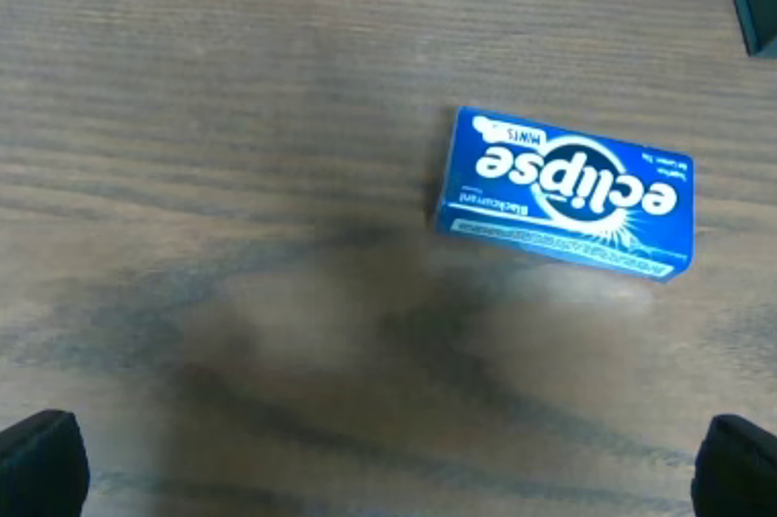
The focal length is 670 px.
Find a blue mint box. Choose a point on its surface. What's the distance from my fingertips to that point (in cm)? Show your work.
Where the fingertips would meet: at (379, 449), depth ~ 9.5 cm
Blue mint box: at (559, 193), depth ~ 19.8 cm
Forward = object depth - fingertip depth = 19.8 - 9.5 = 10.3 cm
Right of the fingertips ~ 5.3 cm
Down from the fingertips ~ -4.0 cm
Straight-line distance = sqrt(forward**2 + right**2 + down**2) = sqrt(10.3**2 + 5.3**2 + (-4.0)**2) = 12.3 cm
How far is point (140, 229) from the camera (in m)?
0.207
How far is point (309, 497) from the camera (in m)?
0.180
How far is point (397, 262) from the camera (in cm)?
20.9
